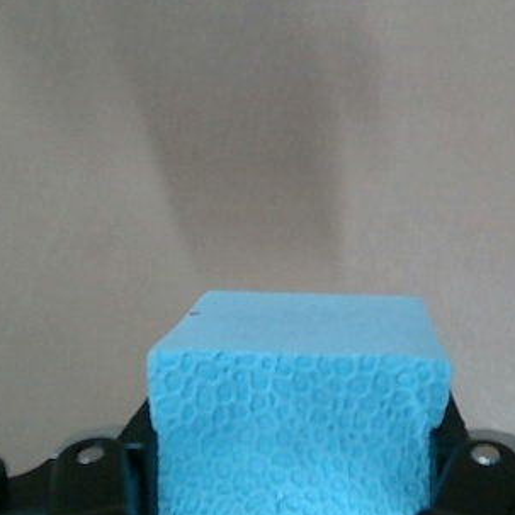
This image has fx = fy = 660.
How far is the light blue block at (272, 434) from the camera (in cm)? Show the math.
Real span ≈ 5.0 cm
Endpoints: (158, 434), (429, 434)
Span in pixels = 429 - 158 = 271 px
Distance from the camera = focal length × real span / span in pixels = 660 × 5.0 / 271 = 12.2 cm
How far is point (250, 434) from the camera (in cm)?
12.0
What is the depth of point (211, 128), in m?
0.273
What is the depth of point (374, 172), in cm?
27.6
